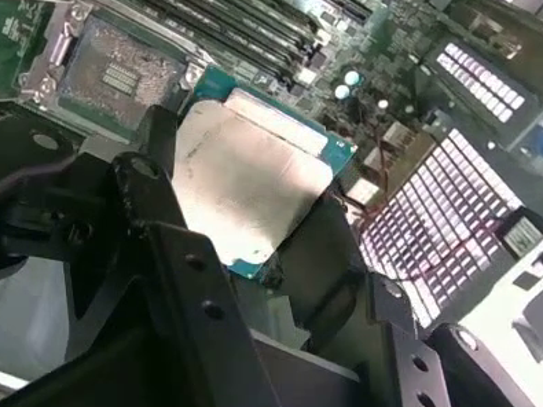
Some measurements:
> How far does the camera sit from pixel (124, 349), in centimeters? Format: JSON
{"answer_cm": 7.6}
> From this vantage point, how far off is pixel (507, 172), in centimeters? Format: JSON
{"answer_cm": 24.8}
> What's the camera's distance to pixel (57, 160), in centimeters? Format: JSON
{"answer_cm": 10.1}
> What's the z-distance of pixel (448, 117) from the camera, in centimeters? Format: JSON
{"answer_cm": 30.5}
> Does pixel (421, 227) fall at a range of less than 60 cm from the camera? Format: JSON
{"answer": true}
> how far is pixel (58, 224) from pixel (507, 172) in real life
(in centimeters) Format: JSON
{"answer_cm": 20.5}
